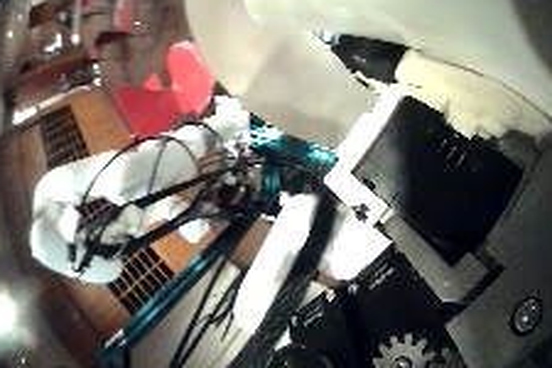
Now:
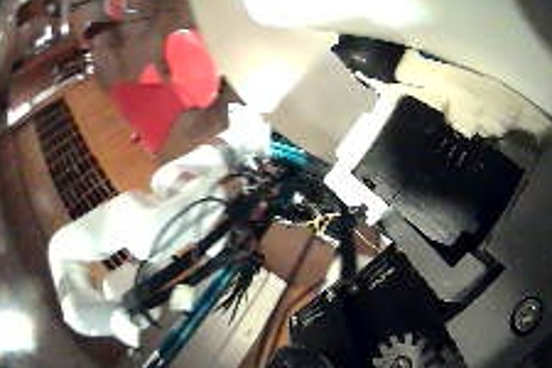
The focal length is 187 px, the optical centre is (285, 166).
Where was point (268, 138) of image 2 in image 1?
[248, 124]
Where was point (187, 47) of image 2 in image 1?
[187, 58]
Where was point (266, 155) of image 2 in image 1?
[245, 141]
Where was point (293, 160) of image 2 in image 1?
[273, 149]
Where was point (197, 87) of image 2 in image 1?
[194, 93]
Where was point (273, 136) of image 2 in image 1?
[252, 125]
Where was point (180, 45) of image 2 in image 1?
[180, 56]
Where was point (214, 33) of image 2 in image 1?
[203, 33]
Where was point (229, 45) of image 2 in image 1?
[213, 42]
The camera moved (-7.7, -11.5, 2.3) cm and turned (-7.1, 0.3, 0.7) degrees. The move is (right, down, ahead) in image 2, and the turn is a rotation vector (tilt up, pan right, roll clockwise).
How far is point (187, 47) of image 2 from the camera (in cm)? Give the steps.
Match in image 1: (187, 58)
Lens distortion: too large to triangulate
Depth by eye ~ 81.1 cm
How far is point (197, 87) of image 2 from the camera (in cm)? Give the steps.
Match in image 1: (194, 93)
Lens distortion: too large to triangulate
Depth by eye ~ 92.7 cm
